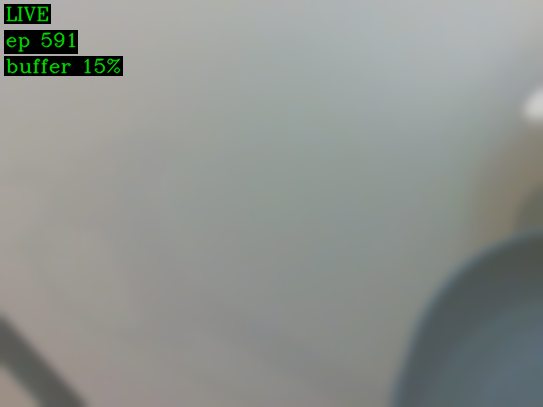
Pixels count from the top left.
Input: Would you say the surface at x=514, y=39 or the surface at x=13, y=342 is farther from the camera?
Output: the surface at x=514, y=39
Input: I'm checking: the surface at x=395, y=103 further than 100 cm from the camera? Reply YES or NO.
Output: NO
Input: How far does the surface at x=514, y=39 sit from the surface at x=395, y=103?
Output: around 19.4 cm
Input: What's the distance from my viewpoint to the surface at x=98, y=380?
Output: around 61.7 cm
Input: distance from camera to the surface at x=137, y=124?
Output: around 58.5 cm
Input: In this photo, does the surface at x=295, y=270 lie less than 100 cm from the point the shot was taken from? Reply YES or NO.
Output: YES
